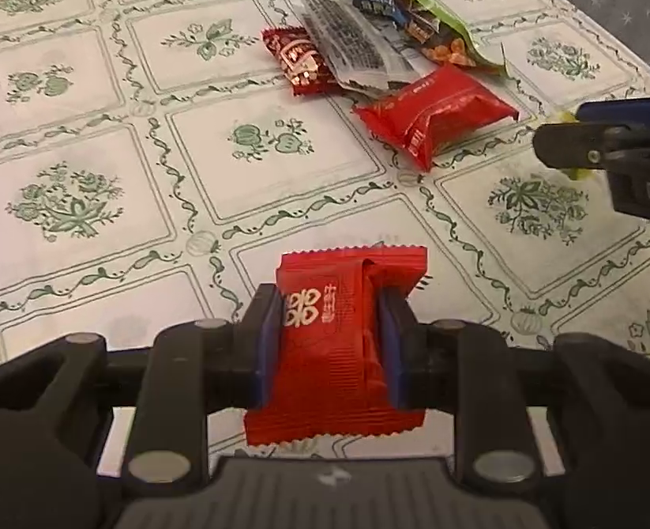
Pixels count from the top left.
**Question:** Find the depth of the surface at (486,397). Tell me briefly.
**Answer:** Roughly 3.2 inches.

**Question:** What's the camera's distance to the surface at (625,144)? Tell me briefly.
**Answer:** The depth is 7.3 inches.

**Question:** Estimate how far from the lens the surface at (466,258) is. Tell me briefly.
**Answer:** 9.7 inches, roughly.

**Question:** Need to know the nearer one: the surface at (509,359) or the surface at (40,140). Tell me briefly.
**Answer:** The surface at (509,359) is closer.

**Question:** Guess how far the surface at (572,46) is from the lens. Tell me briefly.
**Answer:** Around 13.9 inches.

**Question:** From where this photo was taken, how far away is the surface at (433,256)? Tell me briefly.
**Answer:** Close to 9.7 inches.

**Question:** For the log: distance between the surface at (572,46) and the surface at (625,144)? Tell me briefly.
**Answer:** About 8.1 inches apart.

